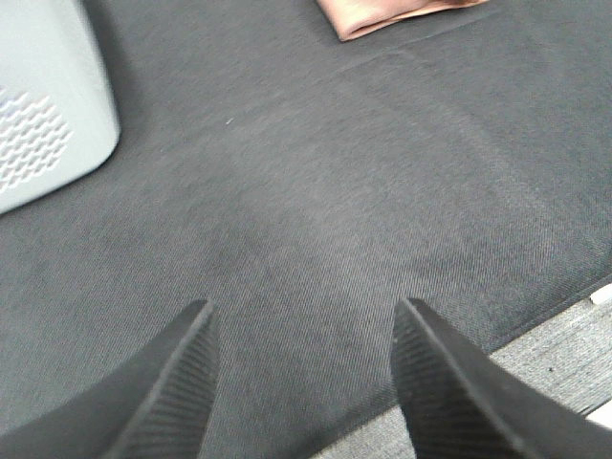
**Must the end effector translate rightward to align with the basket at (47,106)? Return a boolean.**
false

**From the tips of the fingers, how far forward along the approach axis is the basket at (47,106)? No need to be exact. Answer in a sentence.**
Along the gripper's pointing direction, the basket at (47,106) lies ahead of the fingertips by 10 in.

